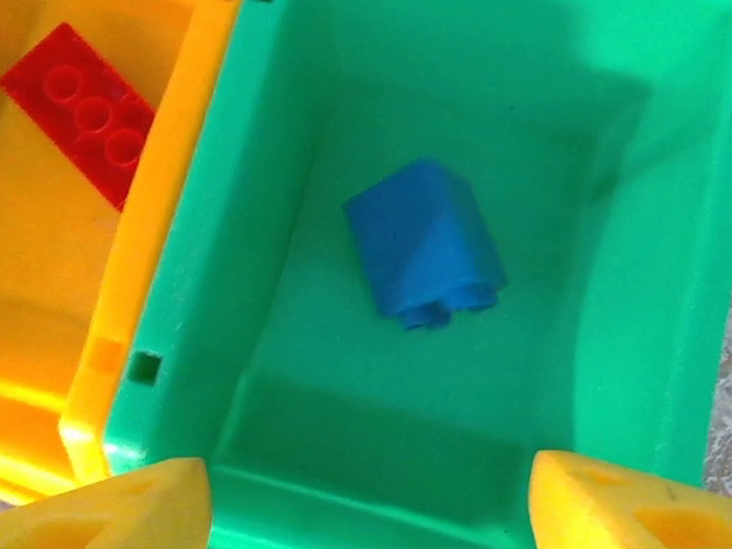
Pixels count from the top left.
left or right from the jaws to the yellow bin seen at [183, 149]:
left
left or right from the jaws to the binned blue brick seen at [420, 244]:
right
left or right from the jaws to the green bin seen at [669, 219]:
right
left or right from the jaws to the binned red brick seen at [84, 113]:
left
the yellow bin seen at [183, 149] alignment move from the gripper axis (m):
left by 0.04, then up by 0.05
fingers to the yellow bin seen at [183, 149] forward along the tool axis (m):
0.05
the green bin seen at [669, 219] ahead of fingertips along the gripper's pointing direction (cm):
5
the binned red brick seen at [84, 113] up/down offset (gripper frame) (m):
up by 0.04
